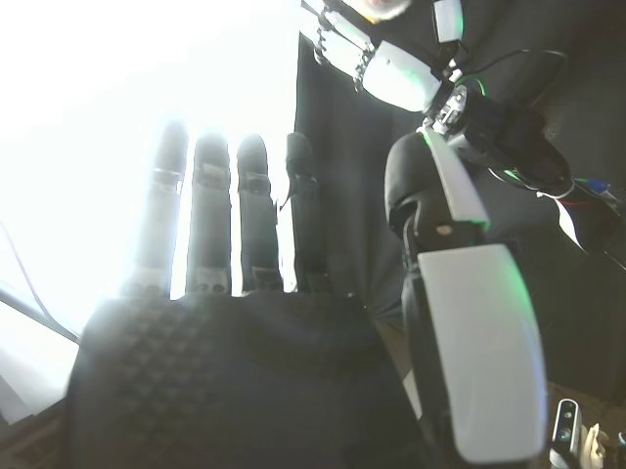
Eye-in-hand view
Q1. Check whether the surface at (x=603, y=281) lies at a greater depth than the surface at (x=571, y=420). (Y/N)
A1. Y

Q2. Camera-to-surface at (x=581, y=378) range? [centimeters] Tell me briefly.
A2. Close to 66.3 cm.

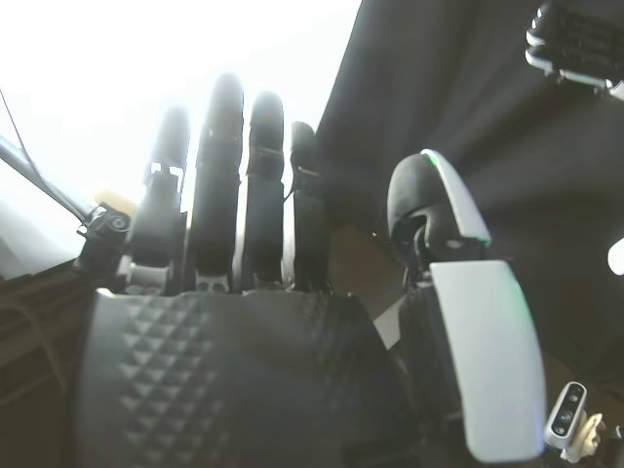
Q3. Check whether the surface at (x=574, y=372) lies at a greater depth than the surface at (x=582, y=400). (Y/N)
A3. Y

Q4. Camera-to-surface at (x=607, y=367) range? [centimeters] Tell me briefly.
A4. Close to 64.6 cm.

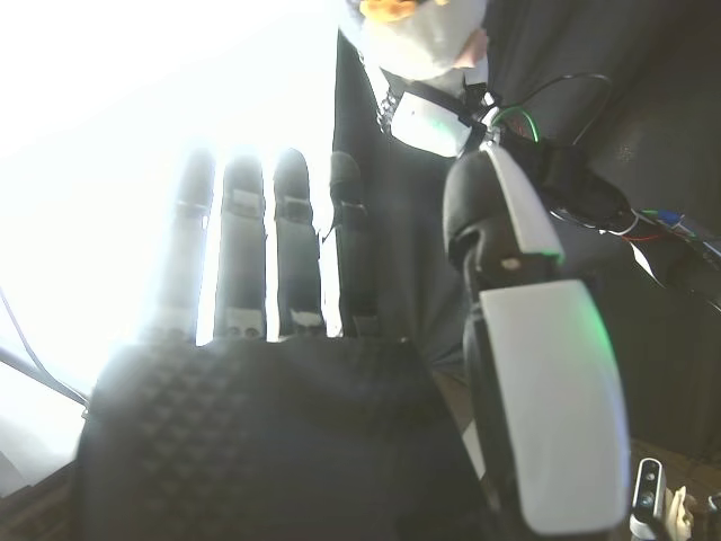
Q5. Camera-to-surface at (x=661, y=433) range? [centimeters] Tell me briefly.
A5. Close to 66.8 cm.

